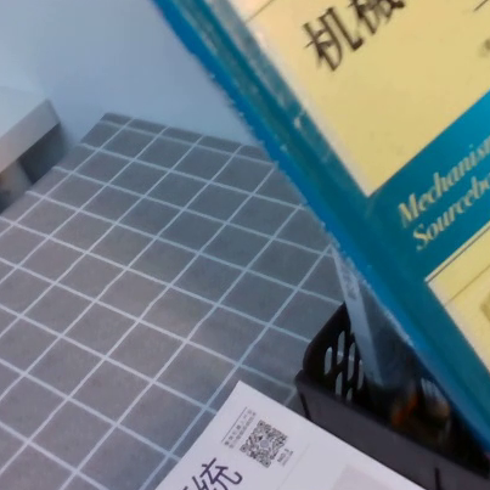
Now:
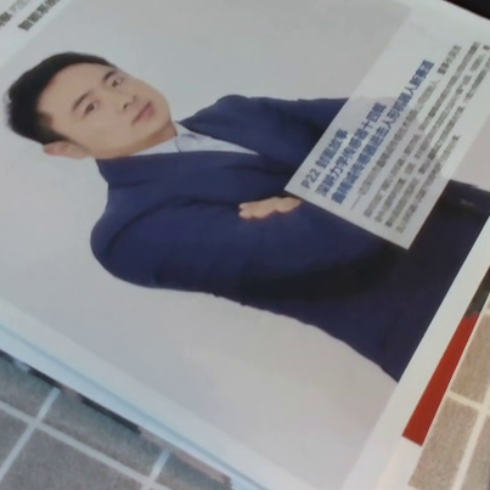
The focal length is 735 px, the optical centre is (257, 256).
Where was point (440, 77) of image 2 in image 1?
out of view
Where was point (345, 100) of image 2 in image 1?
out of view
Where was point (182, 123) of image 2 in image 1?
out of view
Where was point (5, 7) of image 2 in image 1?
out of view
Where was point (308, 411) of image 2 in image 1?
out of view
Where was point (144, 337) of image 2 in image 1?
out of view
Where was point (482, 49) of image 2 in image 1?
out of view
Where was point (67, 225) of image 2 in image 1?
out of view
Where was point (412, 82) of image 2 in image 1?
out of view
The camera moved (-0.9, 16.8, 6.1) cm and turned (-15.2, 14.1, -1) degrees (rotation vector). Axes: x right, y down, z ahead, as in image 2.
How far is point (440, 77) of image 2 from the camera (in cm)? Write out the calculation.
In image 1: out of view, so can't triangulate
Depth by eye ≈ 30.0 cm
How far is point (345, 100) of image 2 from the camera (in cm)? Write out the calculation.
In image 1: out of view, so can't triangulate
Depth by eye ≈ 29.5 cm
